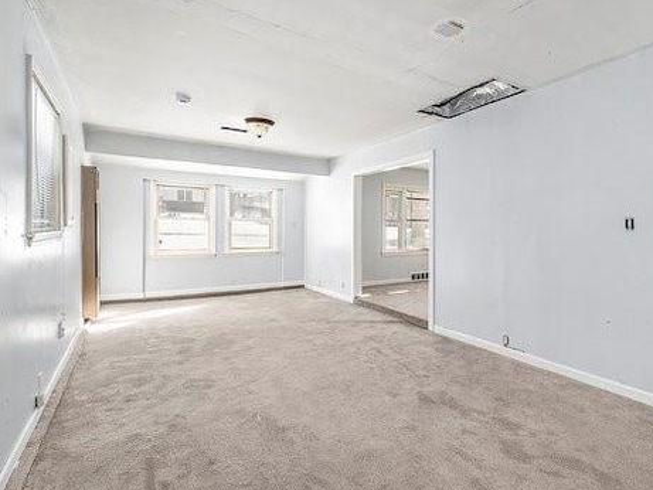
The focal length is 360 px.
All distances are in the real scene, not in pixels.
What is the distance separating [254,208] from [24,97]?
5225 millimetres

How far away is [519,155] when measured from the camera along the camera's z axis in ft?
10.6

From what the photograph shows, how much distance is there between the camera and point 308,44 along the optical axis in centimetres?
259

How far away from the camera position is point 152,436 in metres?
2.34

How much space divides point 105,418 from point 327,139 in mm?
4059

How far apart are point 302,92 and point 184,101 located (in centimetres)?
127

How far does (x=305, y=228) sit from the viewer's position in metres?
7.86

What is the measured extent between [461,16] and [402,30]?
0.39m

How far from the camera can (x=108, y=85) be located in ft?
11.9

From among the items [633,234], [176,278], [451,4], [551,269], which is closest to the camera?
[451,4]

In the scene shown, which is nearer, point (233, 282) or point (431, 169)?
point (431, 169)

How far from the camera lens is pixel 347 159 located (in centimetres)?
623

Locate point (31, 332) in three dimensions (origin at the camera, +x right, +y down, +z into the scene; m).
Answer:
(-1.73, 0.51, 2.45)

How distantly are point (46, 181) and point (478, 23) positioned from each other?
10.6 ft

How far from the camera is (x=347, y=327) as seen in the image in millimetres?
4626

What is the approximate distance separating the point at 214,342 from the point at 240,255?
331 cm

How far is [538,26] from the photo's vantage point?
2119 mm

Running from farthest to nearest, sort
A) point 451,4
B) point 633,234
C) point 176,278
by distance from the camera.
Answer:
1. point 176,278
2. point 633,234
3. point 451,4

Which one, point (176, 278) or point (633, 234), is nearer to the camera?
point (633, 234)

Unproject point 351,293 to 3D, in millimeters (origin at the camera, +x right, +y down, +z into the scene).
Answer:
(480, 816, 6179)

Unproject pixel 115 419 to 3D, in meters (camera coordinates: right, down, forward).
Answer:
(-1.31, 1.11, 2.57)

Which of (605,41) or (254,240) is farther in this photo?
(254,240)

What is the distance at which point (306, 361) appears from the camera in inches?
138
